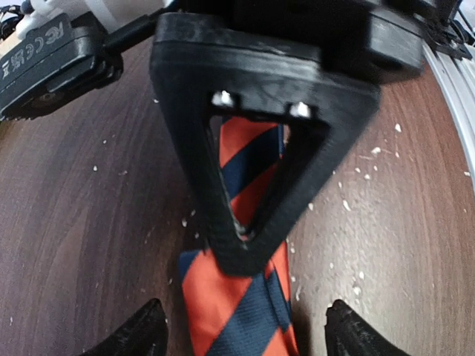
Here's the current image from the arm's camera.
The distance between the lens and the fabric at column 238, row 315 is 87 mm.
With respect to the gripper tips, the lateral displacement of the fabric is 3 mm to the left.
